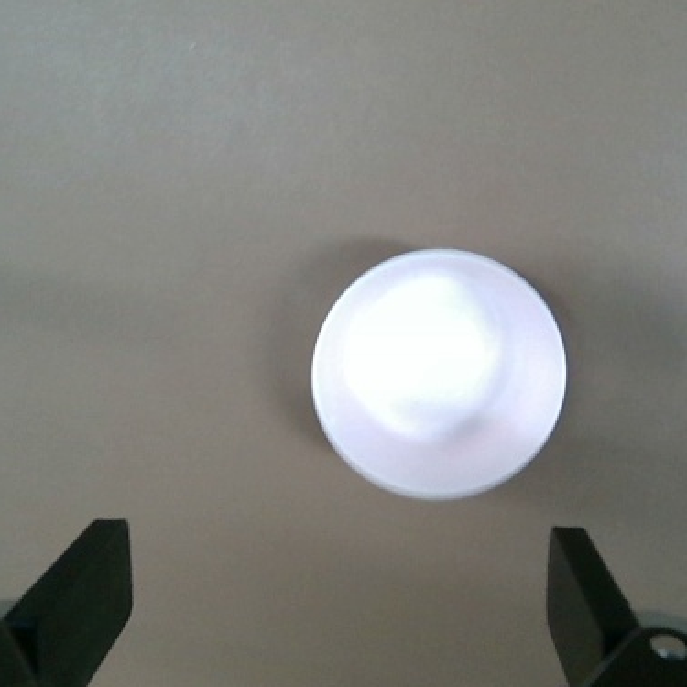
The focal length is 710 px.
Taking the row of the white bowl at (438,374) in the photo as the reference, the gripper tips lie below it.
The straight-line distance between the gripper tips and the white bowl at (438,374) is 21.0cm.
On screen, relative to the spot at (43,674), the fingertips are higher.
